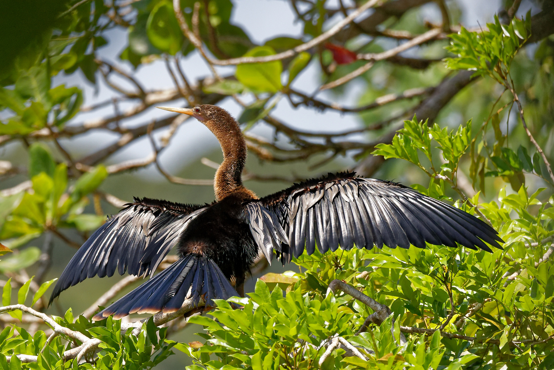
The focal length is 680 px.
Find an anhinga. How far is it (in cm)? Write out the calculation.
Location: (256, 228)
Endpoints: (73, 258), (492, 228)
Size in pixels = √((492 − 73)² + (258 − 228)²) = 420 px
Real size ≈ 82.0 cm
Distance = focal length × real size / size in pixels = 680 × 82.0 / 420 = 132.8 cm
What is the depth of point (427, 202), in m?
1.226
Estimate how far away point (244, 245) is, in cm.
141.0
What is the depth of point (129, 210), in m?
1.474
